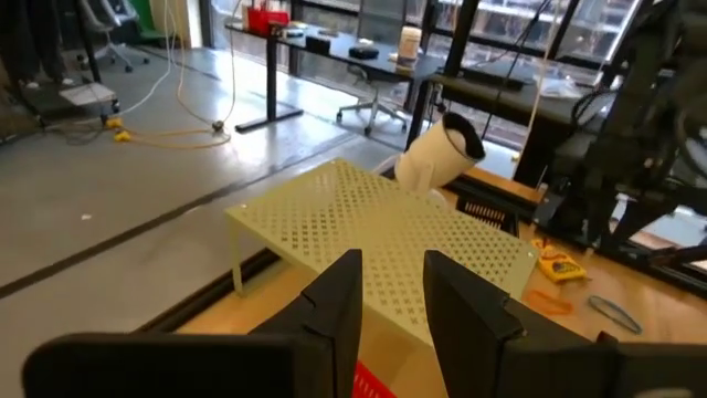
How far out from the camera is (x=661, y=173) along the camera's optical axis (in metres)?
0.412

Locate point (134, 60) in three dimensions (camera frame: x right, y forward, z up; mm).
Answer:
(-2748, 4372, 1757)

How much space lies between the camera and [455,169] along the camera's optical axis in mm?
662

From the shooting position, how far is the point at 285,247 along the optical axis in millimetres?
372

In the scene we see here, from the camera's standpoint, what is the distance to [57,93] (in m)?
3.033

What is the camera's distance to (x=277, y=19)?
273.3 cm

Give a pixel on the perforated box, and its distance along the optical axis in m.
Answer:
(386, 226), 0.418 m

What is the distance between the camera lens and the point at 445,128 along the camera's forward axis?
2.241 ft

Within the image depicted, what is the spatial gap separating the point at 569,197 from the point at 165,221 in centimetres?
200.0

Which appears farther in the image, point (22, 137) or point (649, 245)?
point (22, 137)

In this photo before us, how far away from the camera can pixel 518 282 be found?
1.190 feet

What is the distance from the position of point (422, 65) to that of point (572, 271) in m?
2.014

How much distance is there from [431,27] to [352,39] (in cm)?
95.4

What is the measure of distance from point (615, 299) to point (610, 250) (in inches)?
5.56

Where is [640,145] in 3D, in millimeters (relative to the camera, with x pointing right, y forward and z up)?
(339, 423, 68)

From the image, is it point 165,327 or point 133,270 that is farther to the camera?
point 133,270

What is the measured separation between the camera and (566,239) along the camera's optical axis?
0.683m

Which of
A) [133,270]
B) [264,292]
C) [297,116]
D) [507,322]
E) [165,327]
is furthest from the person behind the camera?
[297,116]
